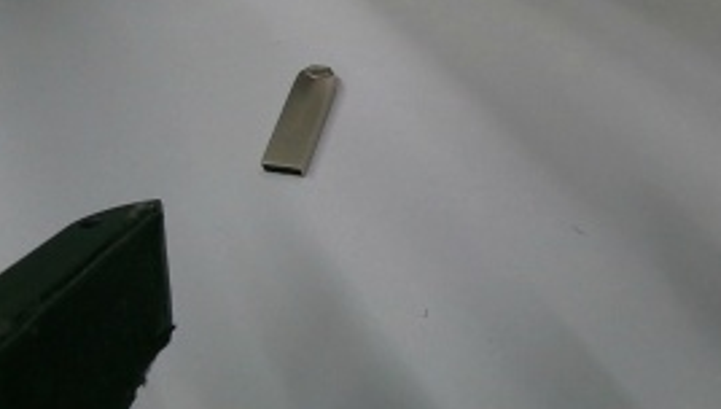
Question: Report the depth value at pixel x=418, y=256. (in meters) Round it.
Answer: 0.15 m or so.

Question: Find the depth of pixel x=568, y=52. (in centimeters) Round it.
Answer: Estimated at 17 cm.

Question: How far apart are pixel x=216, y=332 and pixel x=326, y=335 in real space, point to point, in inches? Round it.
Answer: Just about 1 in.

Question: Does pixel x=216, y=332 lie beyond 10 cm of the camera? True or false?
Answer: true

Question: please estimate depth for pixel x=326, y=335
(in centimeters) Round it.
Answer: Maybe 14 cm.

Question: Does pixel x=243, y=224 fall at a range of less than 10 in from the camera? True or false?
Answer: true

